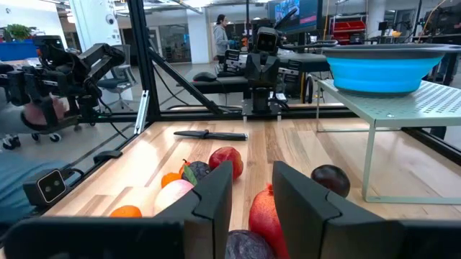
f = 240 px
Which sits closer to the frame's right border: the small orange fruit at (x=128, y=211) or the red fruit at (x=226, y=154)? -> the red fruit
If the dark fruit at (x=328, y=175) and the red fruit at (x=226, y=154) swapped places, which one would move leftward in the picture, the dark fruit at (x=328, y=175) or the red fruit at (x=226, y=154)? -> the dark fruit
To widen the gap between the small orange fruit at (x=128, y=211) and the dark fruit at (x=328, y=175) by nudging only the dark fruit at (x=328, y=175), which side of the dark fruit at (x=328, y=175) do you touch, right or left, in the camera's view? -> left
